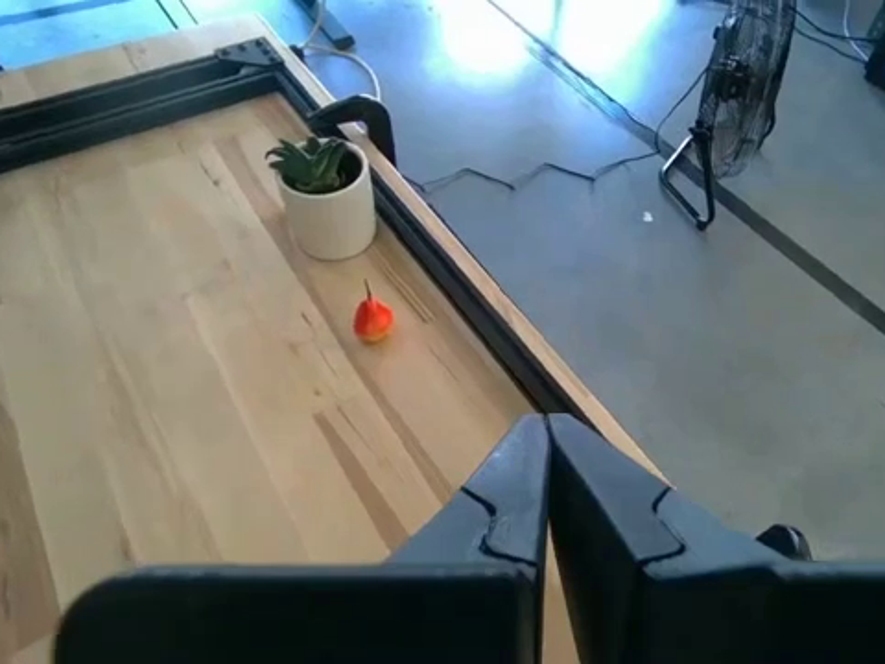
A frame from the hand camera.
Q1. Can you estimate how wide the potted plant actually is?
A1. ~7.0cm

Q2. Depth reading at the potted plant?
A2. ~48.3cm

Q3. What's the real length of the potted plant, longest dimension?
A3. ~10.1cm

